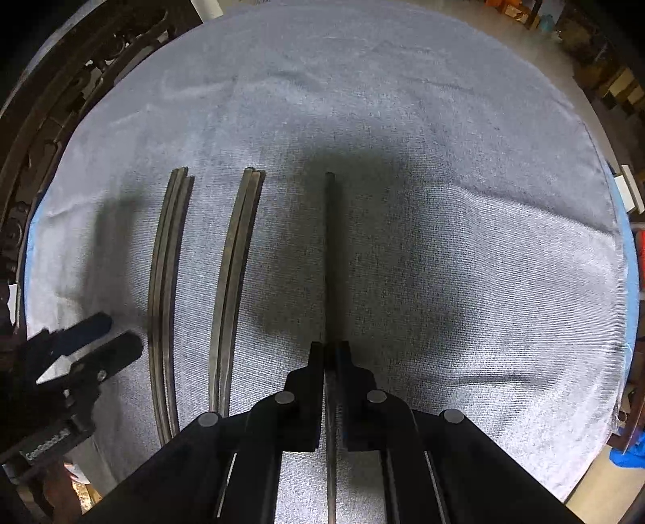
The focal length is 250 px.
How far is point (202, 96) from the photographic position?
0.149 m

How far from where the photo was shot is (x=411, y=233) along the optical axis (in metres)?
0.121

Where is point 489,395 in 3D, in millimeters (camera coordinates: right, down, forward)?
(92, 63, 108)

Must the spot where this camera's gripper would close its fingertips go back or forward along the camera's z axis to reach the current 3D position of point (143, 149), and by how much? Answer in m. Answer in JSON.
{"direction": "forward", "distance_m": 0.021}

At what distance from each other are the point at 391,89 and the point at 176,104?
0.189 meters

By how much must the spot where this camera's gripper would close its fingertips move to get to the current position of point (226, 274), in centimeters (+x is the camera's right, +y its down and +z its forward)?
(-5.6, -4.2, 0.0)

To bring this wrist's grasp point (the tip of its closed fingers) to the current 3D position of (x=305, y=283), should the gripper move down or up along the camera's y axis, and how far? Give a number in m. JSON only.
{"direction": "up", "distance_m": 0.037}

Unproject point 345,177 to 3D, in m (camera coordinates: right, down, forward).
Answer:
(0.010, -0.059, 0.127)

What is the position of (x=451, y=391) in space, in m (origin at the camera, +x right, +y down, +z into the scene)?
(0.066, 0.057, 0.111)

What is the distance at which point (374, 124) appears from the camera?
0.129m

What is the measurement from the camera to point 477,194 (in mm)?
119

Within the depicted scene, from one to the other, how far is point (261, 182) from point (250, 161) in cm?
2.0

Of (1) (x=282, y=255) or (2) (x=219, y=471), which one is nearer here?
(2) (x=219, y=471)

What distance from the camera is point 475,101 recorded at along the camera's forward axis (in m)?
0.124

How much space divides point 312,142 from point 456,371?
0.154 meters

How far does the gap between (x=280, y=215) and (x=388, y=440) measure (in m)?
0.116

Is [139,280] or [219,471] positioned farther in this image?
[139,280]

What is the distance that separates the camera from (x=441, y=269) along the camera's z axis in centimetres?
11.8

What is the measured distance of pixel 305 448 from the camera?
64mm

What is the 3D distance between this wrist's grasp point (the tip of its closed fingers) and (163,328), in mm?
106

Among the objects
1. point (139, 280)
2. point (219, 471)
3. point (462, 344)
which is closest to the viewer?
point (219, 471)

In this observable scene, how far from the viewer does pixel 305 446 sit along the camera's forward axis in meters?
0.064

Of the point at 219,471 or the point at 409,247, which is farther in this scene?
the point at 409,247

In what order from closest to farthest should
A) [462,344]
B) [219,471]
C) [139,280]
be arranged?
1. [219,471]
2. [462,344]
3. [139,280]

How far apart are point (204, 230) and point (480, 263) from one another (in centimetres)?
15.9

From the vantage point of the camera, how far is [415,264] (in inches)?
4.71

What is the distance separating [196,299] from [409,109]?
182mm
